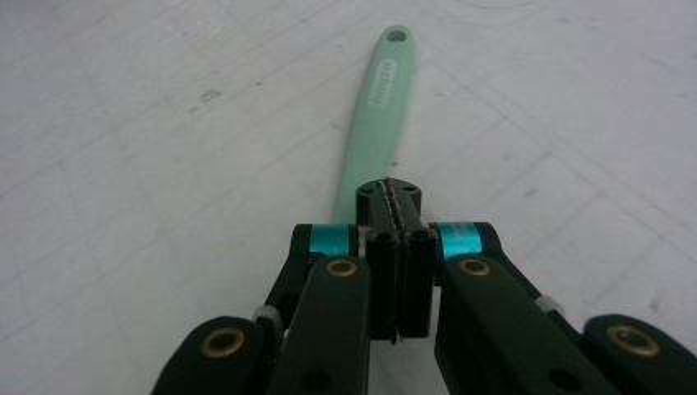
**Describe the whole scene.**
A black gripper with brass-coloured pivots and shiny blue parts reaches in from the bottom of the view, its jaws closed together. Beyond it, a pale green handle with a hole at its far end and a whitish label lies on a white surface marked with faint lines and dark scuffs. The near end of the green object is hidden behind the gripper.

**Not the pixel distance, the real one: how far is the green handle located at 373,124 from the point at 166,38? (Unit: meters) A rough figure will do.**
Around 0.11 meters.

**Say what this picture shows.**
A black robotic gripper with its jaws closed is in front of a pale green handle lying on a scuffed white surface.

